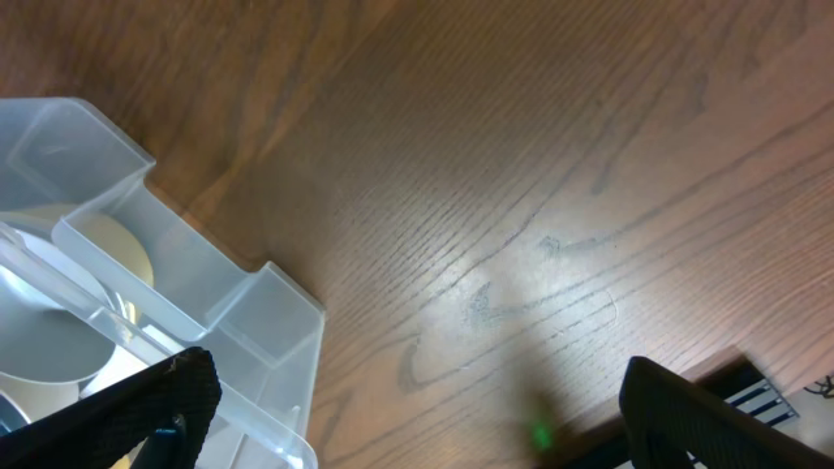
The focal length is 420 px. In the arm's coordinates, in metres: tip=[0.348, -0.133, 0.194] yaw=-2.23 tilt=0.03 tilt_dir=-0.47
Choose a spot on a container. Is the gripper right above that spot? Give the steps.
Container: pixel (76, 196)
Spot straight below the gripper: (416, 165)
Offset right in the image ≈ -0.242 m
Offset up in the image ≈ -0.023 m
Image right, in the arm's axes = (cos(yaw), sin(yaw)) = (cos(-2.23), sin(-2.23)) = (-0.612, -0.790)
Image up, in the arm's axes = (-sin(yaw), cos(yaw)) = (0.790, -0.612)
Move = offset right · image right + offset up · image up = -0.242 · (-0.612, -0.790) + (-0.023) · (0.790, -0.612) = (0.130, 0.205) m
Target = tip + move = (0.348, -0.133) + (0.130, 0.205) = (0.478, 0.072) m
Length of the move = √(0.130² + 0.205²) = 0.243 m
Lined up (within 0.02 m)? 0.243 ≥ 0.02, so no
